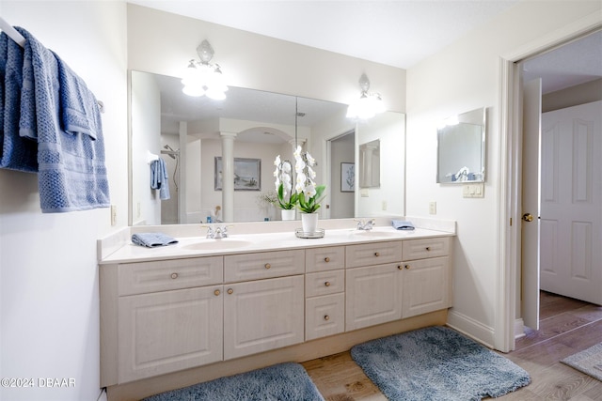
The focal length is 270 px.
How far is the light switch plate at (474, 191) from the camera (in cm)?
199.9
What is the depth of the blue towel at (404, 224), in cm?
237.3
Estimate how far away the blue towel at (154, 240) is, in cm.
160.0
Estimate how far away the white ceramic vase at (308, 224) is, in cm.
197.7
